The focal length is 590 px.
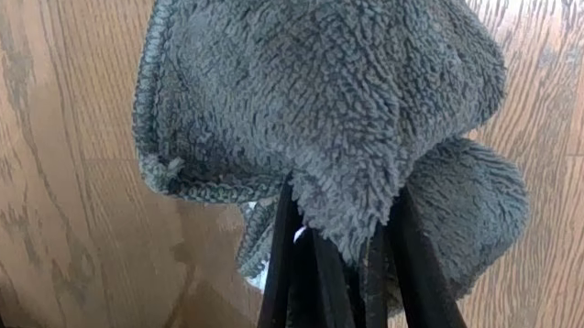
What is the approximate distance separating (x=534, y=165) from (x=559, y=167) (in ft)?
0.066

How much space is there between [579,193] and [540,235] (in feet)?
0.149

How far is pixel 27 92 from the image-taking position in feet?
1.497

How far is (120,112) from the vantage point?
0.459m

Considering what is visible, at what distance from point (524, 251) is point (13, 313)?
0.459 meters

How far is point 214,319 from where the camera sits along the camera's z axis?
0.529 meters

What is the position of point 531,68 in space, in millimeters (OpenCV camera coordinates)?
(173, -69, 434)

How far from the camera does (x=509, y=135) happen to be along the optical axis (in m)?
0.454

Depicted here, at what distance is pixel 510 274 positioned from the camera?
504mm

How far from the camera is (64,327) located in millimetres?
540

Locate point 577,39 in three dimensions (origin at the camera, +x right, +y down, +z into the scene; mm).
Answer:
(202, -88, 425)

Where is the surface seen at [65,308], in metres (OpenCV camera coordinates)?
(-0.207, 0.131, 0.532)

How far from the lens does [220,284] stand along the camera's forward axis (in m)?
0.515

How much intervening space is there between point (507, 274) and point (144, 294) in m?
0.318

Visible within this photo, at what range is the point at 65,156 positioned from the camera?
475 millimetres

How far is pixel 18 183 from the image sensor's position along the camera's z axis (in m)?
0.486

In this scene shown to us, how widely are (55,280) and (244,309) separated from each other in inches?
6.68
